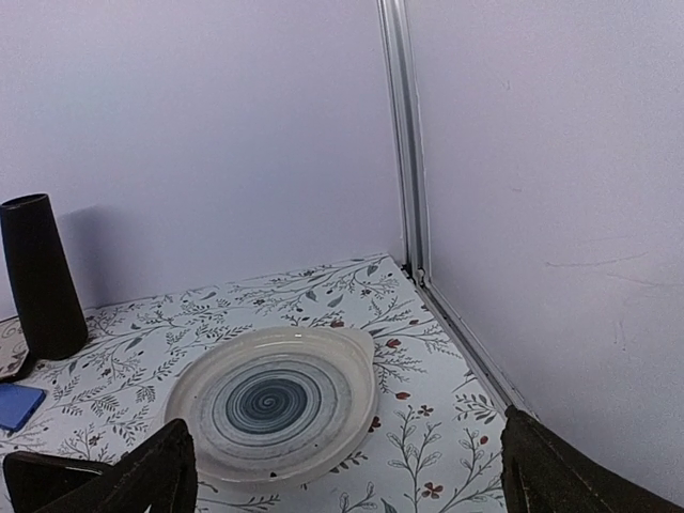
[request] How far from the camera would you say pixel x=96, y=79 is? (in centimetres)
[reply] Around 39.7 cm.
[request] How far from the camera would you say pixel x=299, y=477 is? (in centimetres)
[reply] Around 20.9 cm.
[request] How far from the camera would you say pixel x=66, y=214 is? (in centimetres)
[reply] Around 45.6 cm.
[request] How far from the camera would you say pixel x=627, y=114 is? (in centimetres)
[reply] Around 14.8 cm.
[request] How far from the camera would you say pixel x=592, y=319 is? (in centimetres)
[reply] Around 20.8 cm.
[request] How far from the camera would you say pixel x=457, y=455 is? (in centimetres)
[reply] Around 22.6 cm.
